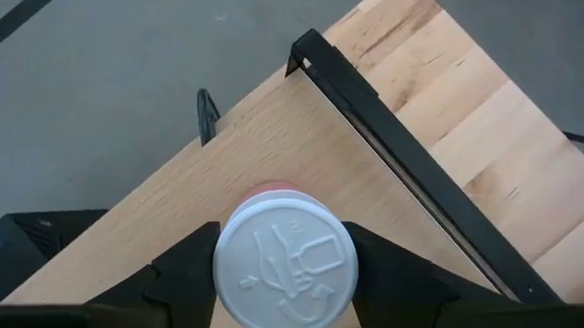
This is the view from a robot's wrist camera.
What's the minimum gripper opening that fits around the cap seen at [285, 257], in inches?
1.5 inches

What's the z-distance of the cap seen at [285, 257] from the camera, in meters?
0.089 meters

